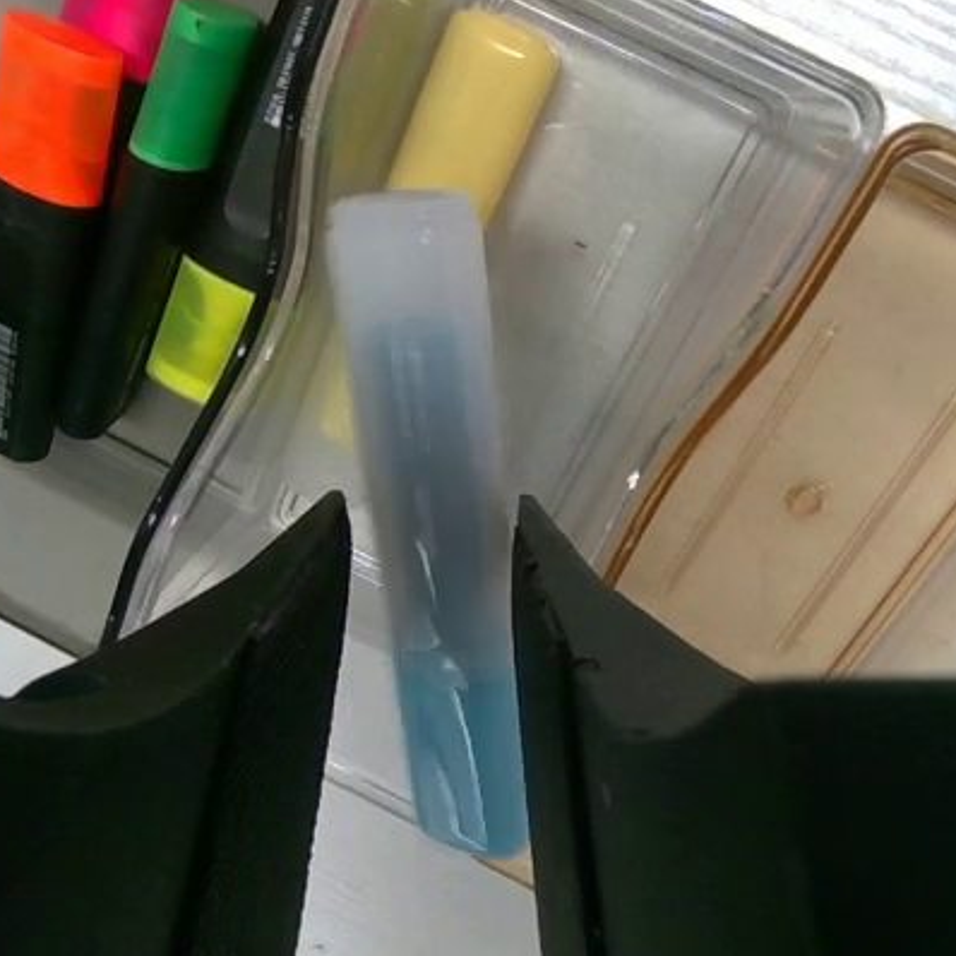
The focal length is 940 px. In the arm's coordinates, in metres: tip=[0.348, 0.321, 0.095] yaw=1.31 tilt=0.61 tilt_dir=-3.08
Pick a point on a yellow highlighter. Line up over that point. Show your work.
Yellow highlighter: at (493, 73)
Where the gripper would land: (429, 517)
Offset right in the image ≈ -0.003 m
Offset up in the image ≈ 0.069 m
Image right, in the arm's axes = (cos(yaw), sin(yaw)) = (cos(1.31), sin(1.31)) = (0.258, 0.966)
Image up, in the arm's axes = (-sin(yaw), cos(yaw)) = (-0.966, 0.258)
Move = offset right × image right + offset up × image up = -0.003 × (0.258, 0.966) + 0.069 × (-0.966, 0.258) = (-0.067, 0.015) m
Goal = tip + move = (0.348, 0.321) + (-0.067, 0.015) = (0.281, 0.336) m
Length of the move = √((-0.067)² + 0.015²) = 0.069 m
Lined up already (within 0.02 m)? 0.069 ≥ 0.02, so no
